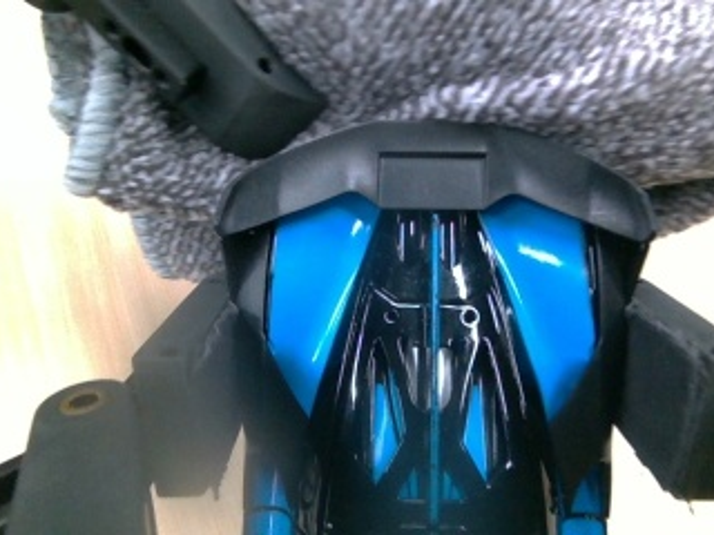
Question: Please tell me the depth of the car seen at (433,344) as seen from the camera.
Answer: 7 centimetres

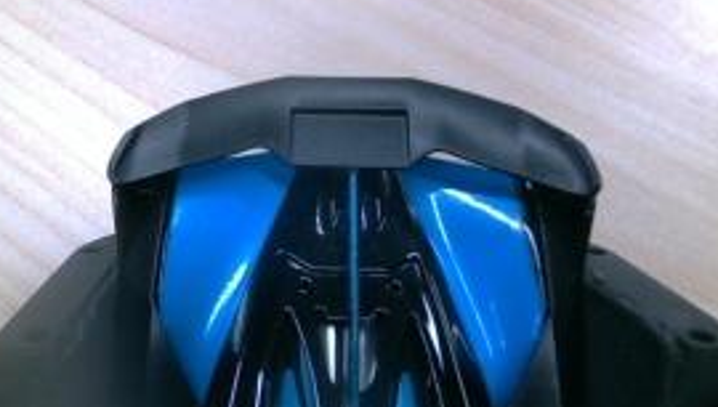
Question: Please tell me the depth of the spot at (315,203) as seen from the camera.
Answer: 7 centimetres

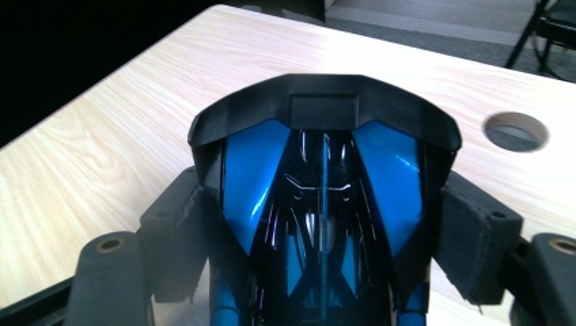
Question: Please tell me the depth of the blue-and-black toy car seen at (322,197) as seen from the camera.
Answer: 8 centimetres

